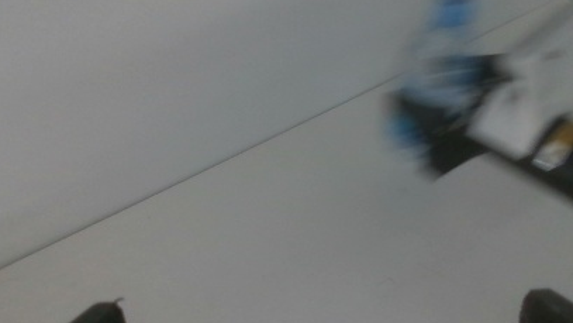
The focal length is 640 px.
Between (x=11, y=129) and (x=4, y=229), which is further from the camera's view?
(x=4, y=229)

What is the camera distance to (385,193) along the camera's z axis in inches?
26.71

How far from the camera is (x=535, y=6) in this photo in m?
0.849

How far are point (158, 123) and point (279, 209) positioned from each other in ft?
0.506

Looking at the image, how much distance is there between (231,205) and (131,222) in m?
0.105

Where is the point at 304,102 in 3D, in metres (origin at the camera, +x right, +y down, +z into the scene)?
(0.021, -0.067, 0.724)

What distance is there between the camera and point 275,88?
68.4 cm

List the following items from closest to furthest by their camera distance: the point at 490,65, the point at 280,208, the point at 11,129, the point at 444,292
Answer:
the point at 490,65 → the point at 11,129 → the point at 444,292 → the point at 280,208

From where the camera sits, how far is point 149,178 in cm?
67.0

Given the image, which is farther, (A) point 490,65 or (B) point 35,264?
(B) point 35,264

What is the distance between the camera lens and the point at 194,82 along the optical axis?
61.5cm

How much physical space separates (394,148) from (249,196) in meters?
0.173

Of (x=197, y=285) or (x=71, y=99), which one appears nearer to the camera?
(x=71, y=99)

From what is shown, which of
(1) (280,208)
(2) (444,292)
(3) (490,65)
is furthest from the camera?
(1) (280,208)

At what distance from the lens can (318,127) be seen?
2.455 ft

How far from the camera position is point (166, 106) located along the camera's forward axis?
2.018ft

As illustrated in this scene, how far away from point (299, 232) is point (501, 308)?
8.21 inches

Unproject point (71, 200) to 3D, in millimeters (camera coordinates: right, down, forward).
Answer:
(-209, 39, 627)

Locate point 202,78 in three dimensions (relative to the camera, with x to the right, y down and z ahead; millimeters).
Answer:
(-81, -80, 617)

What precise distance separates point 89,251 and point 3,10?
27.0 centimetres

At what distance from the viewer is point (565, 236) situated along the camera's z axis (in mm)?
625

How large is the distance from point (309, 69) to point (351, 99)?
0.320ft

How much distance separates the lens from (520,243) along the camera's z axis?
2.050 feet
